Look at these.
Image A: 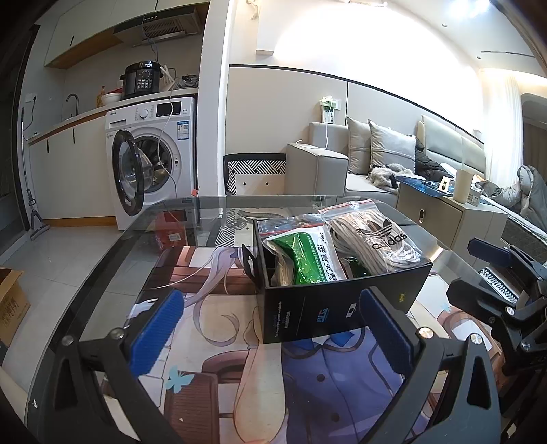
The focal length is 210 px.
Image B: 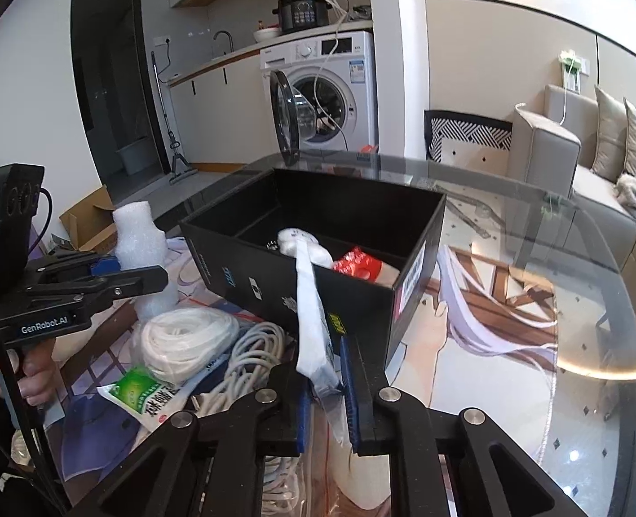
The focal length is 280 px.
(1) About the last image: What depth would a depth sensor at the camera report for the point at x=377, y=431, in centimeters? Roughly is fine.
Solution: The camera is 6 centimeters from the point at x=377, y=431.
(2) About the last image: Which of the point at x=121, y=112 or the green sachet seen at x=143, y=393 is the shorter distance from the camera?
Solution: The green sachet seen at x=143, y=393 is nearer the lens.
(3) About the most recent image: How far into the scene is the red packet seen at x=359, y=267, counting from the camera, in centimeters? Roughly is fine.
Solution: Approximately 20 centimeters.
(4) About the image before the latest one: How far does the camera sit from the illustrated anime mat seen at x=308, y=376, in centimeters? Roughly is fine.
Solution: Around 14 centimeters.
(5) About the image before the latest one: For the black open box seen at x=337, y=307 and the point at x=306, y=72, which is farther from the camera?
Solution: The point at x=306, y=72.
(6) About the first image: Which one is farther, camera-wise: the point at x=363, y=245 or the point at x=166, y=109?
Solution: My answer is the point at x=166, y=109.
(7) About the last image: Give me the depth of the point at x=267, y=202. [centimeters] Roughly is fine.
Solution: Depth: 28 centimeters.
